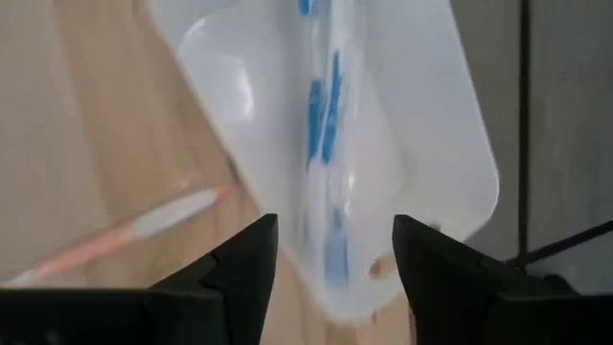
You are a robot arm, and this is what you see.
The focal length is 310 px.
Between the point at (526, 77) and the point at (197, 110), the lens is nearest to the point at (197, 110).
Seen from the camera, of the point at (513, 139) and the point at (447, 222) the further one is the point at (513, 139).
In the real scene, the point at (508, 91) and the point at (447, 222) are separated by 63.7 inches, point to point.
Compared with the point at (457, 139), the point at (508, 91) is farther from the lens by 51.1 inches.
In camera coordinates, the point at (349, 105) has a depth of 8.3 inches.
